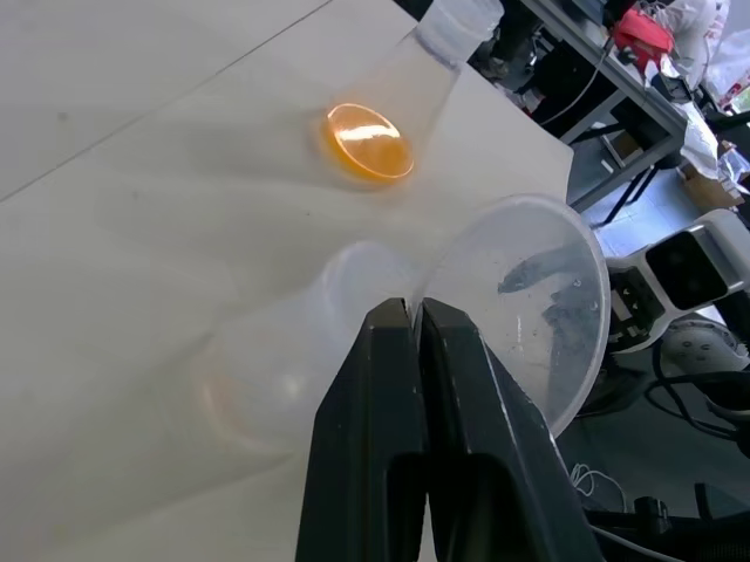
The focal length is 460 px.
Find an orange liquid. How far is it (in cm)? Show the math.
Position in the image: (370, 149)
Opposite edges: (334, 107), (397, 178)
Apparent size = √((397 − 334)² + (178 − 107)²) = 95 px
Actual size ≈ 8.8 cm
Depth = focal length × actual size ÷ apparent size = 460 × 8.8 ÷ 95 = 42.6 cm
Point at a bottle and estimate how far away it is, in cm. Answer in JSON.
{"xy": [379, 122], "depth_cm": 45.0}
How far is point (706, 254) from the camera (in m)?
0.25
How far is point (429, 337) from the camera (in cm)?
7.9
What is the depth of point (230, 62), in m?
0.40
